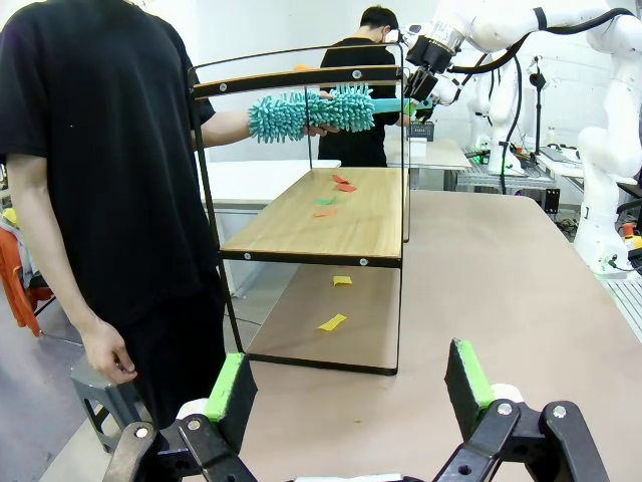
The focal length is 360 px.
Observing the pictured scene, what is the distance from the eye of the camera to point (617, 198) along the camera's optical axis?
0.762m

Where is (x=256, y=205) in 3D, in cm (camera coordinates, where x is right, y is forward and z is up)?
(-25.1, 123.1, 18.3)

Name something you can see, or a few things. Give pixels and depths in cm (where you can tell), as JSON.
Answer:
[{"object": "shelf", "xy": [331, 215], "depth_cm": 46.3}, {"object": "teal fluffy duster", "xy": [300, 111]}]

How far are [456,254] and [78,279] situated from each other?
68.3cm

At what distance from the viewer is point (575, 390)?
13.86 inches

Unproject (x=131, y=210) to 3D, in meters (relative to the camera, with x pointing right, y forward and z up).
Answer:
(-0.306, 0.504, 0.074)

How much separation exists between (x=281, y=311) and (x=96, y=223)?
317mm

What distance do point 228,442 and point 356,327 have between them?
1.369ft

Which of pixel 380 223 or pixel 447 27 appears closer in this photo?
pixel 380 223

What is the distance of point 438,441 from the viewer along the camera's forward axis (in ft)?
1.071

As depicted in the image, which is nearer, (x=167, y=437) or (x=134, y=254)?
(x=167, y=437)

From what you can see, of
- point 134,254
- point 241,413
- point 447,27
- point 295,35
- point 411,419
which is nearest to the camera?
point 241,413

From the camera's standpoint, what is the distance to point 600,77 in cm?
259.1

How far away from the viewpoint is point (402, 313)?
53.1 cm

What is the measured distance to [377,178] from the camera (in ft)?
2.044

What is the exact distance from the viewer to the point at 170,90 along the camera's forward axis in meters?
0.559

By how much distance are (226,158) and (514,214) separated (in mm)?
1730

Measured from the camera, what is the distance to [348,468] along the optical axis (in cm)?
30.7
